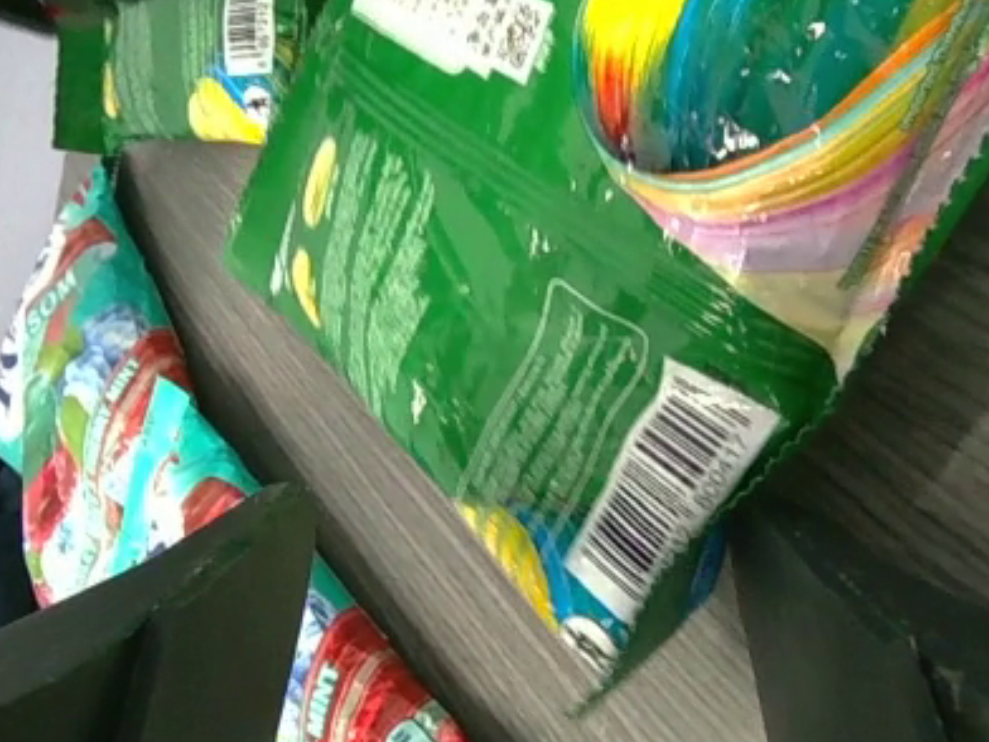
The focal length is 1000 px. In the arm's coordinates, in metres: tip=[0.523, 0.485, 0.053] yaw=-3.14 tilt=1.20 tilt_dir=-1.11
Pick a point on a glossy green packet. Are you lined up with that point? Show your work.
Glossy green packet: at (566, 369)
Where the gripper would land if lowered straight down: (531, 506)
Error right in the image ~ 0.009 m
Error up in the image ~ 0.020 m
Image right, in the arm's axes = (cos(yaw), sin(yaw)) = (cos(-3.14), sin(-3.14)) = (-1.000, -0.002)
Image up, in the arm's axes = (-sin(yaw), cos(yaw)) = (0.002, -1.000)
Move = error right * image right + error up * image up = 0.009 * (-1.000, -0.002) + 0.020 * (0.002, -1.000) = (-0.009, -0.020) m
Target = tip + move = (0.523, 0.485) + (-0.009, -0.020) = (0.514, 0.465) m
Distance to move = sqrt((-0.009)**2 + (-0.020)**2) = 0.022 m
Lined up (within 0.02 m)? 0.022 >= 0.02, so no
